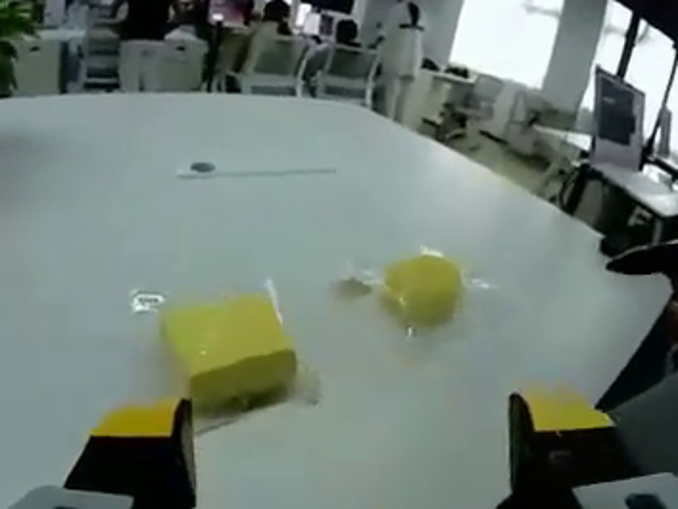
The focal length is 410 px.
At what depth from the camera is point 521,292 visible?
19.13 inches

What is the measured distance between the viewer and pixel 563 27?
3.922 m

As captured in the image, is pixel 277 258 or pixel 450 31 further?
pixel 450 31

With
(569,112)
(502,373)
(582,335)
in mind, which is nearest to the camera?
(502,373)

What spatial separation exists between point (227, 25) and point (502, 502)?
3742 mm

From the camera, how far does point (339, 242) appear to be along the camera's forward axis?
511 mm

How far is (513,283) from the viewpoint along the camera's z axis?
1.662ft

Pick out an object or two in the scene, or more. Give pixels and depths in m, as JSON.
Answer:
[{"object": "square block", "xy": [225, 346], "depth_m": 0.270}, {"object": "small round port", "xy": [200, 168], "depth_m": 0.620}, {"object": "white table", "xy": [18, 269], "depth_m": 0.320}, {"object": "round block", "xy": [425, 287], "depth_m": 0.393}]

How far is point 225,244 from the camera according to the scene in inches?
17.87

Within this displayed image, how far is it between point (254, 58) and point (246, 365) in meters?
2.698

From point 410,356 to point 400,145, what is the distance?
29.25 inches

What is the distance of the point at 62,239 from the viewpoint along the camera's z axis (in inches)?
15.11

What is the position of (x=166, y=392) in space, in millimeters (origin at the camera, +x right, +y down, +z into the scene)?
(-126, 104, 269)

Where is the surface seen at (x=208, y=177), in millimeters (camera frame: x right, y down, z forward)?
(-202, -115, 597)

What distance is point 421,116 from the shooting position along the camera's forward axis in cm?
451.9

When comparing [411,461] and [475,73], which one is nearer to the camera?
[411,461]

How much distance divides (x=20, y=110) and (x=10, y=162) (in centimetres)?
37.0

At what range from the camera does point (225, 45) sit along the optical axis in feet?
10.138
